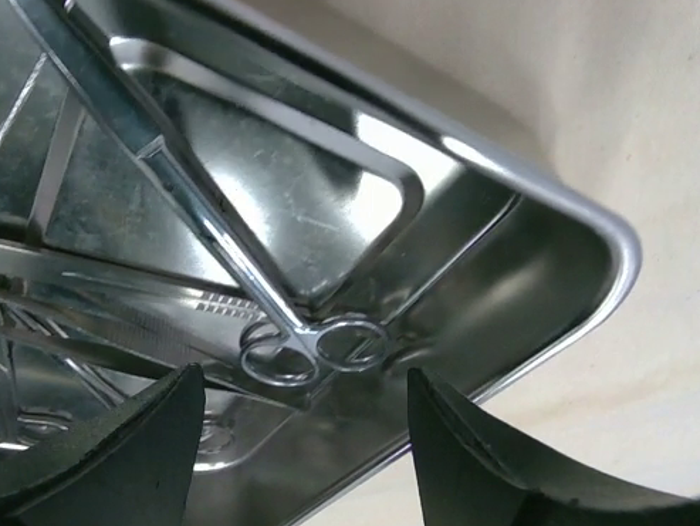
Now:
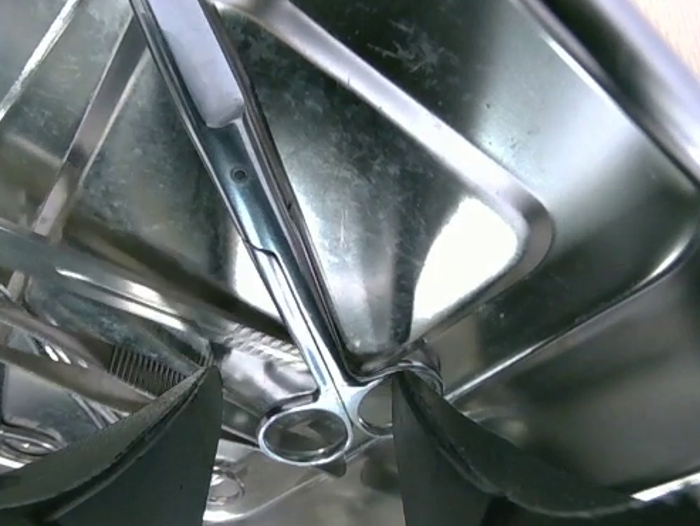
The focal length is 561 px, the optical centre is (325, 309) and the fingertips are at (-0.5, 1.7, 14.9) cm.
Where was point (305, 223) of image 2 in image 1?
[236, 211]
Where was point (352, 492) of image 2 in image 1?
[326, 424]
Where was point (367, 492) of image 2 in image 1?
[337, 421]
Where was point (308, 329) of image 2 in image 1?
[261, 288]
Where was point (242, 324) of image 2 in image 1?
[207, 291]
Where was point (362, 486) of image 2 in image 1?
[333, 417]
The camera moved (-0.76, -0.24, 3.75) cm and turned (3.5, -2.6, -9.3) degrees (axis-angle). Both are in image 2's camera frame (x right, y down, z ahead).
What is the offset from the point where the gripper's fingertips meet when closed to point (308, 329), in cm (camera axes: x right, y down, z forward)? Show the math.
In image 1: (261, 288)
Lens distortion: small
With the camera's turn undone = (261, 288) rotated by (-3.5, 2.6, 9.3) degrees = (288, 314)
Parallax in x = 288 - 308 = -20 px
Pixels from centre = 288 - 325 = -37 px
Depth = (focal length * move right - pixels from centre * move ahead) / parallax = (561 * (-0.76) - (-37) * 3.75) / (-20) = (-426.36 - (-138.75)) / (-20) = -287.61 / (-20) = 14.4 cm
Right of the camera = (x - centre x) * depth / focal length = (308 - 325) * 14.4 / 561 = -0.4 cm
Down from the camera = (y - centre y) * depth / focal length = (329 - 309) * 14.4 / 561 = 0.5 cm
Offset = (right, down, depth) - fingertips = (-0.4, 0.5, 14.4) - (-0.5, 1.7, 14.9) = (0.1, -1.2, -0.5) cm
Would the fingertips close on that exact spot? maybe
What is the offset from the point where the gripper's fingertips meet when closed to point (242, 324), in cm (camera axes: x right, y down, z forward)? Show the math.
In image 1: (207, 291)
Lens distortion: small, but there's too little parallax to triangulate reliably
Depth ~ 13.8 cm
Right of the camera = (x - centre x) * depth / focal length = (242 - 325) * 13.8 / 561 = -2.0 cm
Down from the camera = (y - centre y) * depth / focal length = (324 - 309) * 13.8 / 561 = 0.4 cm
Offset = (right, down, depth) - fingertips = (-2.0, 0.4, 13.8) - (-0.5, 1.7, 14.9) = (-1.5, -1.3, -1.1) cm
Would the fingertips close on that exact spot? maybe
